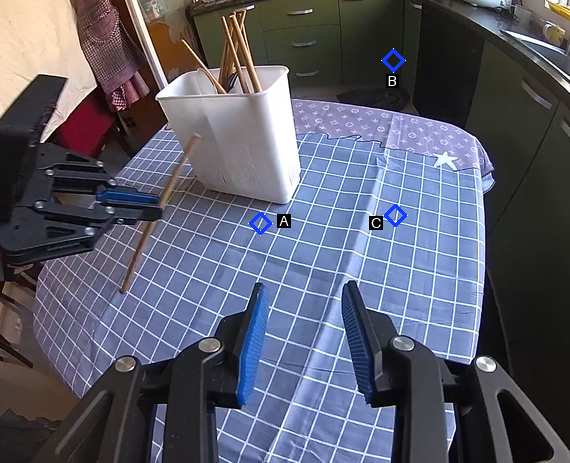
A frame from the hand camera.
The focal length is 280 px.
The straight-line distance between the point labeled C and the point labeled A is 0.16m.
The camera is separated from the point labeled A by 0.34m.
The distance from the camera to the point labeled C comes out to 0.31m.
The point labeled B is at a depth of 1.49m.
